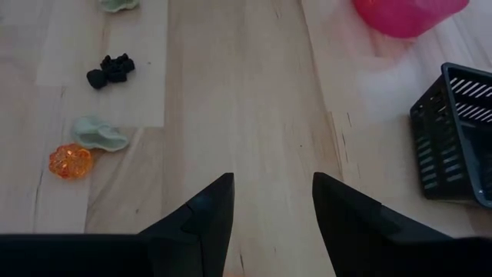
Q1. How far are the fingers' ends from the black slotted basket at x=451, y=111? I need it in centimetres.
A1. approx 16.2 cm

